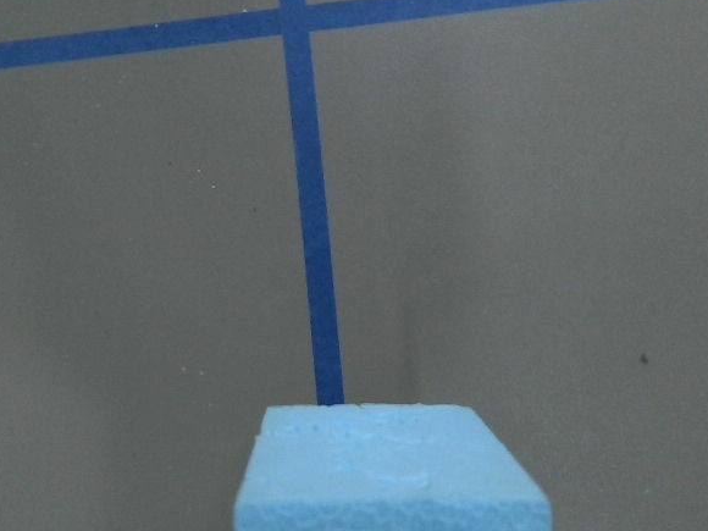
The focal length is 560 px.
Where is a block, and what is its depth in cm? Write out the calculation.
Position in the image: (341, 466)
Opposite edges: (247, 467), (521, 467)
Size in the image = 521 - 247 = 274 px
True size ≈ 4.8 cm
Distance from the camera = focal length * true size / size in the image = 560 * 4.8 / 274 = 9.8 cm
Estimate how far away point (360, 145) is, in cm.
20.8
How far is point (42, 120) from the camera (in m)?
0.214
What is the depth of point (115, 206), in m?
0.213
